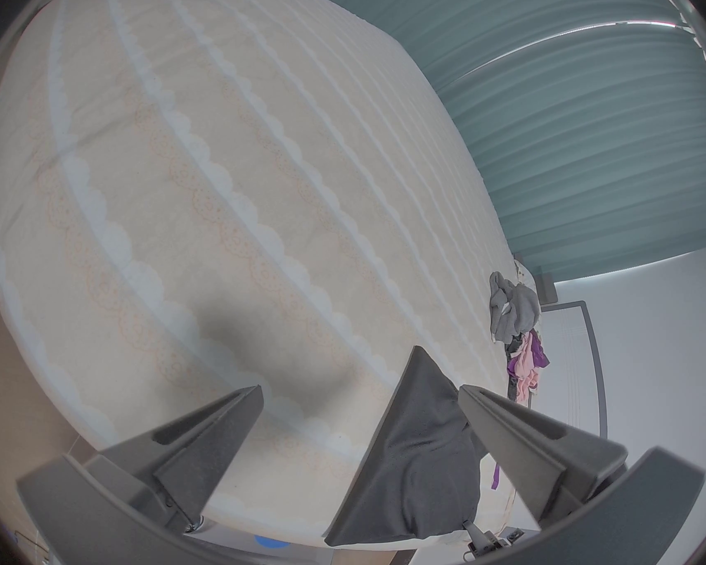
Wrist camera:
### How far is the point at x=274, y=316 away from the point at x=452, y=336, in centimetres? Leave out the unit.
28

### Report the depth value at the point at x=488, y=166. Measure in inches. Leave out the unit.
48

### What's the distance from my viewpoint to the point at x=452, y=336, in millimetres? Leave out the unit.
309

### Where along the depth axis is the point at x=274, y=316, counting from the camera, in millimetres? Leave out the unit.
138

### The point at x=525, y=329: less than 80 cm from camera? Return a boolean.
true

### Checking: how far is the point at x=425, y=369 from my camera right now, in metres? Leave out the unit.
0.23

